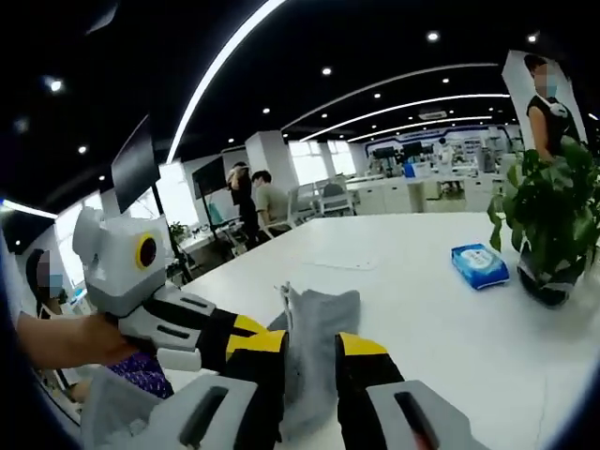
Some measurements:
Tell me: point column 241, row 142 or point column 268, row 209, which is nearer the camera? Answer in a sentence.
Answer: It's point column 268, row 209.
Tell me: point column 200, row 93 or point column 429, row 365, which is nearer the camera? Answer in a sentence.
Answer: It's point column 429, row 365.
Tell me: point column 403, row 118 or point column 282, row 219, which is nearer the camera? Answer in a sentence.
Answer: It's point column 282, row 219.
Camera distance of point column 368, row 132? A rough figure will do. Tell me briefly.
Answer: Estimated at 18 ft.
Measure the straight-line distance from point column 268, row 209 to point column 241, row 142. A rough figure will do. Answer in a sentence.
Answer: I get 10 ft.
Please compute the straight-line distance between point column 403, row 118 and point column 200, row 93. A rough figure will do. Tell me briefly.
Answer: About 19 ft.
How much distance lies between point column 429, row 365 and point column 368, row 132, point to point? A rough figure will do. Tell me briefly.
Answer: Looks like 22 ft.
